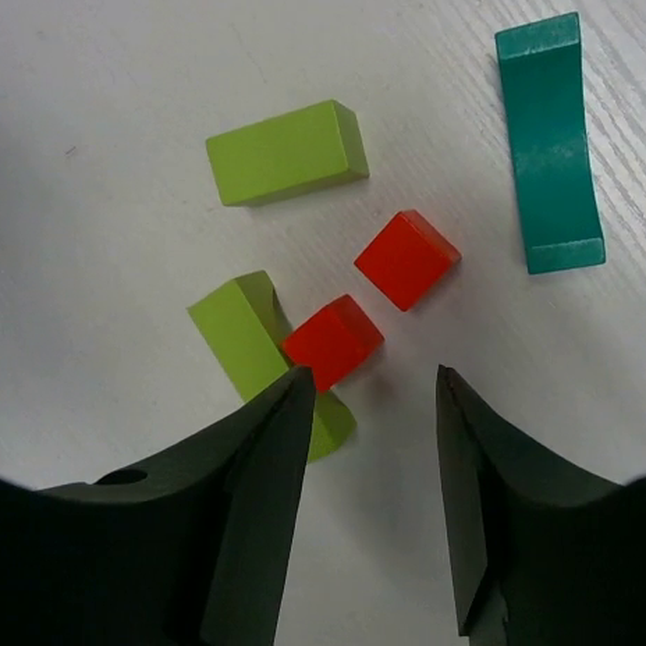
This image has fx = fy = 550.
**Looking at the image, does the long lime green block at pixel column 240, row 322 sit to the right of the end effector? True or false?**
False

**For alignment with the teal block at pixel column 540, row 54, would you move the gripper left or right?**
From what I can see, right.

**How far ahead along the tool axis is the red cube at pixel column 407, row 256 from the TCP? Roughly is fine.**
Close to 5 cm.

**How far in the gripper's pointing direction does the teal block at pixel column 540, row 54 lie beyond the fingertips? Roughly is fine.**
8 cm along the approach axis.

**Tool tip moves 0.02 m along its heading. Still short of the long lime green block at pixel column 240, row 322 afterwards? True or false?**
True

